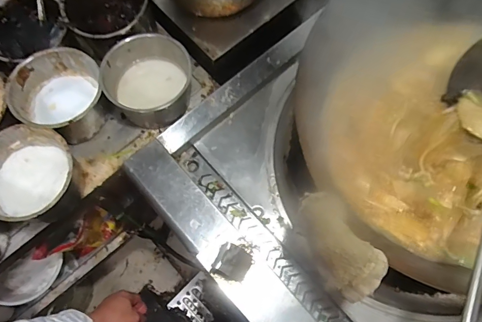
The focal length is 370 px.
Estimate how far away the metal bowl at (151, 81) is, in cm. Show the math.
Edges: (149, 32), (149, 129)
Real size ≈ 17.1 cm
Apparent size = 129 - 32 = 97 px
Depth = focal length * real size / apparent size = 370 * 17.1 / 97 = 65.2 cm
